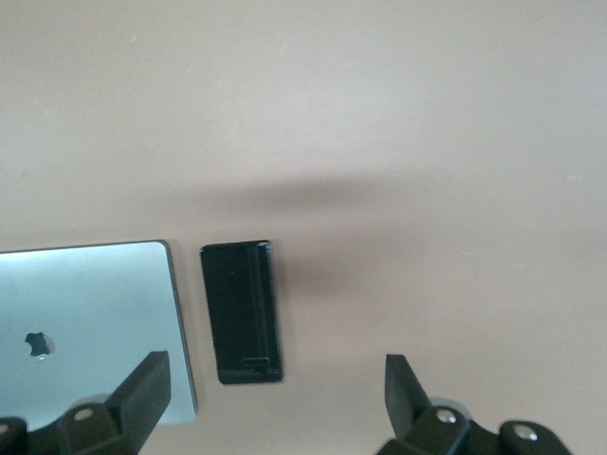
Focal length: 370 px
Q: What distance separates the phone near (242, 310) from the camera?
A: Seen from the camera, the phone near (242, 310) lies at a depth of 0.382 m.
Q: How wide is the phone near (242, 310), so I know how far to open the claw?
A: In reality, the phone near (242, 310) is 0.070 m wide.
